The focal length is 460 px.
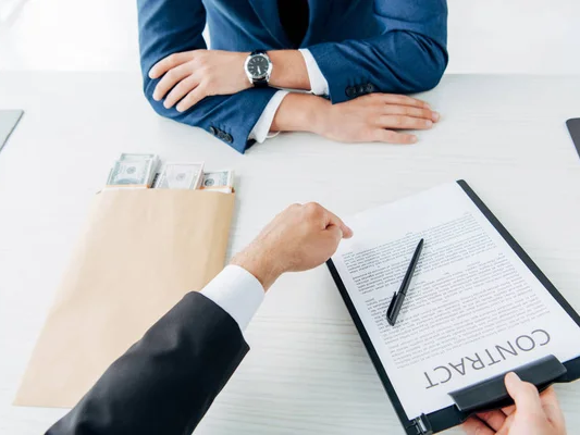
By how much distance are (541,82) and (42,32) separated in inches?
103

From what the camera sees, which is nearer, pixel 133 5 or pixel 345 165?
pixel 345 165

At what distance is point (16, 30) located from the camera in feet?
8.66

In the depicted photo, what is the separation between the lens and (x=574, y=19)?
218 centimetres

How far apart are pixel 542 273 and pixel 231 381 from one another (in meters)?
0.47

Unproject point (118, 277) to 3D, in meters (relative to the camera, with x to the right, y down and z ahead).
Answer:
(-0.27, 0.09, 0.73)

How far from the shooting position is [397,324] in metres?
0.65

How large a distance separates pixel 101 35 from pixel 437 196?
2.36 meters

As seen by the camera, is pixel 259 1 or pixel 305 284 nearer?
pixel 305 284

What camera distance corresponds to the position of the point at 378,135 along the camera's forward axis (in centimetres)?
91

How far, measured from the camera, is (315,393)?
0.61 meters

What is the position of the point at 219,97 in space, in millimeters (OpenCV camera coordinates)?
(-147, -251, 966)

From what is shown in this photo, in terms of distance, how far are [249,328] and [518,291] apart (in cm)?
39

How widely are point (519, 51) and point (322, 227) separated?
186 centimetres

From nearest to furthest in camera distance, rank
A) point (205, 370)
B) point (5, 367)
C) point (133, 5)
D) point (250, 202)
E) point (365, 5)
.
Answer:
point (205, 370), point (5, 367), point (250, 202), point (365, 5), point (133, 5)

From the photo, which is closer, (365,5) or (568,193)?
(568,193)

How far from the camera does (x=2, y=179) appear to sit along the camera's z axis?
3.08 ft

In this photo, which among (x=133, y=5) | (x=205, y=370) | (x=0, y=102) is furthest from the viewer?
(x=133, y=5)

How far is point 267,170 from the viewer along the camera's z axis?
895 mm

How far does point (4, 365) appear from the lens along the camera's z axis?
68 cm

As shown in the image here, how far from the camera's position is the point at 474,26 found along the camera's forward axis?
2.25 metres

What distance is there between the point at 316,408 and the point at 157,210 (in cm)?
43

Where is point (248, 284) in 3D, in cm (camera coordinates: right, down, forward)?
(-6, 9, 64)
